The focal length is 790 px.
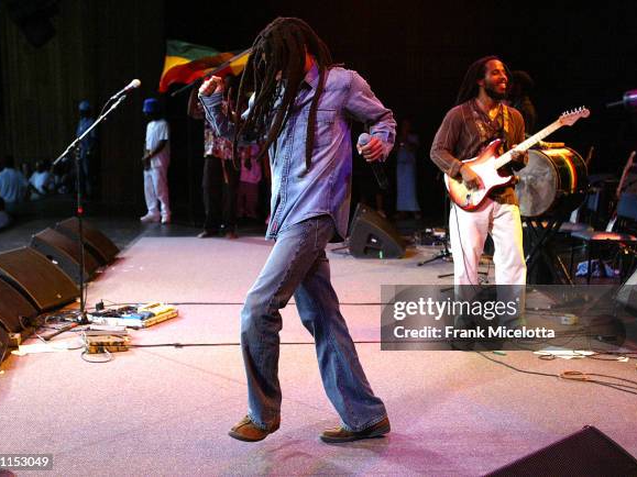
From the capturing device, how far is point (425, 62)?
15.6 meters

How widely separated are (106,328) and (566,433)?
3656 mm

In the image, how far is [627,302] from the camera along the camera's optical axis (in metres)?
6.11

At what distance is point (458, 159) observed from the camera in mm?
5826

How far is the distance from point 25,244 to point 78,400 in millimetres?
6555

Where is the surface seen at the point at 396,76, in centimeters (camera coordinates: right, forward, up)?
(154, 1562, 321)

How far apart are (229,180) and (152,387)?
652 cm

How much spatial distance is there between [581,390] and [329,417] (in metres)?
1.59

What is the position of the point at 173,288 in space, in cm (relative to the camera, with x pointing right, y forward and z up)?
(-144, 784, -50)

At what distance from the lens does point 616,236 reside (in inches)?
278

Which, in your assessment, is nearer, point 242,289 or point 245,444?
point 245,444

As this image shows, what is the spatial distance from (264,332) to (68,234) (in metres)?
5.62

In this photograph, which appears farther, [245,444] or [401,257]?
[401,257]

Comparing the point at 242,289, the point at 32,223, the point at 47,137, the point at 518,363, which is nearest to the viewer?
the point at 518,363

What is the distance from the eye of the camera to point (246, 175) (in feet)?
43.9

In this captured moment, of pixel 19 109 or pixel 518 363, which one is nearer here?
pixel 518 363

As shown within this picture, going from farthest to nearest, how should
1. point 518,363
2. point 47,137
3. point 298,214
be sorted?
1. point 47,137
2. point 518,363
3. point 298,214

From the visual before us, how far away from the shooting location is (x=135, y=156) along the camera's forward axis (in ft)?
51.3

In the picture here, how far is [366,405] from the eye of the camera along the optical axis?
3.93 m

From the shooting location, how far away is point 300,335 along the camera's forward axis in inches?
241

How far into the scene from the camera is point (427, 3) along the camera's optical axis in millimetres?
15230

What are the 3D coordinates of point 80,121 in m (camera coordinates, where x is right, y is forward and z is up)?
(-4.71, 15.69, 2.32)

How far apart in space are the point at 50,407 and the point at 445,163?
3.14m
